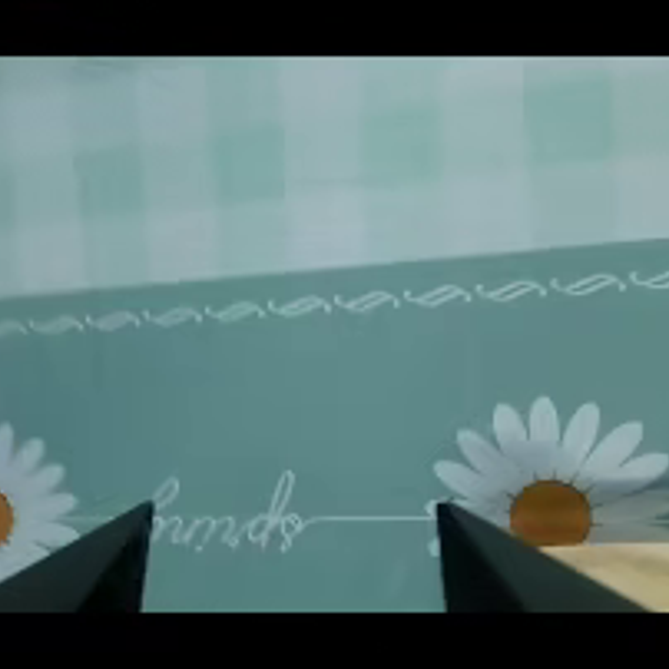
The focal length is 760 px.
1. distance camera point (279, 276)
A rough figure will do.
16 inches
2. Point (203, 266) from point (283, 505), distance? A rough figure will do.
5 inches
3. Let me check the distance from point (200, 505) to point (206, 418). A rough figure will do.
2 inches
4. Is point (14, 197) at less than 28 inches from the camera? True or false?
True
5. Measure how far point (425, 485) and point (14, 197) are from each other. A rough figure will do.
11 inches
